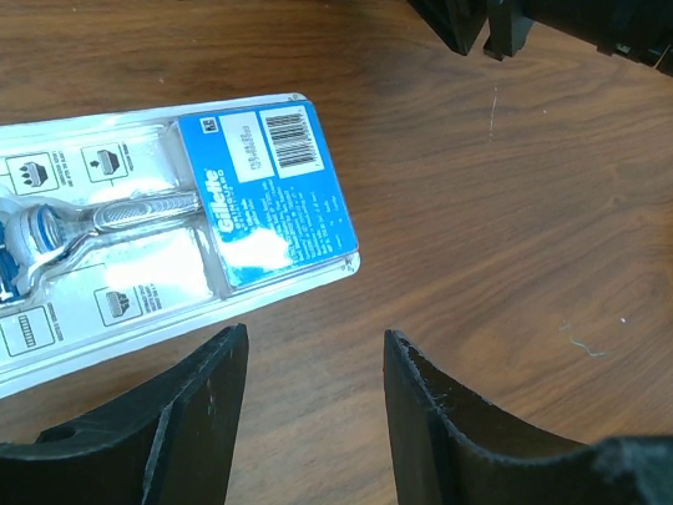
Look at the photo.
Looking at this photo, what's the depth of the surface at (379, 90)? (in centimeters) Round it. About 30 centimeters.
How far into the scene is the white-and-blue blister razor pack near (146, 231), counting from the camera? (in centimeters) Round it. About 22 centimeters.
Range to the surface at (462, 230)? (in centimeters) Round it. About 31 centimeters.
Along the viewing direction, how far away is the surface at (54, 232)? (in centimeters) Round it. About 19 centimeters.
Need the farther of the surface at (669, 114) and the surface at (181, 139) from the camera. The surface at (669, 114).
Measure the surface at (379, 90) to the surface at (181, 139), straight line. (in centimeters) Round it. About 14 centimeters.
